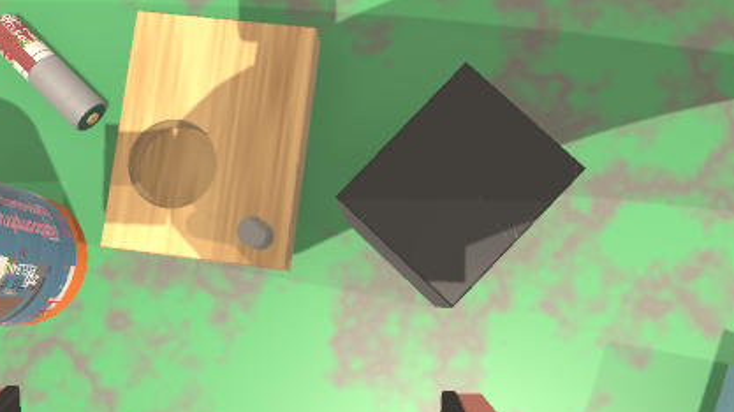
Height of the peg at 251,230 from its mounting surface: 0.02 meters
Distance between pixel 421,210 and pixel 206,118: 0.12 meters
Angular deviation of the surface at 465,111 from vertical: 90°
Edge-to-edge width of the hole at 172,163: 0.04 meters
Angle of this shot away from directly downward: 7°
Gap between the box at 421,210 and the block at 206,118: 0.02 meters
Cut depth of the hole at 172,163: 0.02 meters
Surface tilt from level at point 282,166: 0°
